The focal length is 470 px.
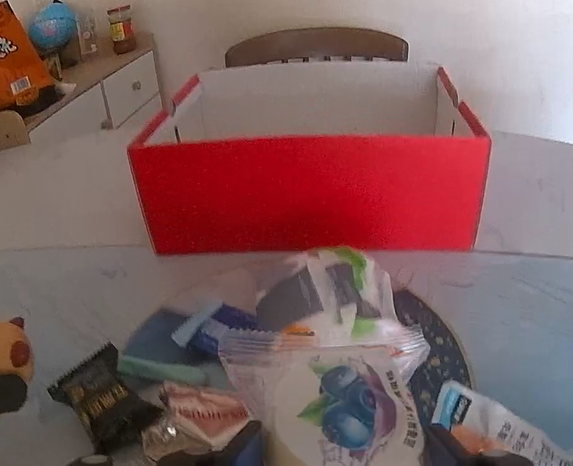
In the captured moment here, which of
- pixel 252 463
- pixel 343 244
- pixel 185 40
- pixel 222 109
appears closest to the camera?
pixel 252 463

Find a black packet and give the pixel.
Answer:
[105,395]

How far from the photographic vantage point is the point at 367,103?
511 mm

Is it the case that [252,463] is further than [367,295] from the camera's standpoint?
No

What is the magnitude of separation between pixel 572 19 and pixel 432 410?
117.8 cm

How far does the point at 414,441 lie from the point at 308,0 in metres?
1.19

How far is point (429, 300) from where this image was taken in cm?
33.1

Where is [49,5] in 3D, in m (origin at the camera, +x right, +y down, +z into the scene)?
(-0.674, -0.663, 1.085)

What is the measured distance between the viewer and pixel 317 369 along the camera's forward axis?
5.38 inches

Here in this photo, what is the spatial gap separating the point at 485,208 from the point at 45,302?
420mm

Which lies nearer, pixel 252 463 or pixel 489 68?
pixel 252 463

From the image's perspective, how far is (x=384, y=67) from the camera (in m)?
0.48

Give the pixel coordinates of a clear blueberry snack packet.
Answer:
(353,426)

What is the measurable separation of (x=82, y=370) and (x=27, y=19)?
1274mm

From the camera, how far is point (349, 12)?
110.5 centimetres

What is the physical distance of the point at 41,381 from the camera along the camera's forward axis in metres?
0.30

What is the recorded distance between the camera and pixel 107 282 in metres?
0.39

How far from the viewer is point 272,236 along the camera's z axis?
1.256ft

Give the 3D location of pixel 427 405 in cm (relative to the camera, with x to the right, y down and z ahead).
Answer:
(8.3, 10.1, 25.5)

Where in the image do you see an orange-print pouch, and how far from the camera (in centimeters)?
[509, 433], 22.3 centimeters
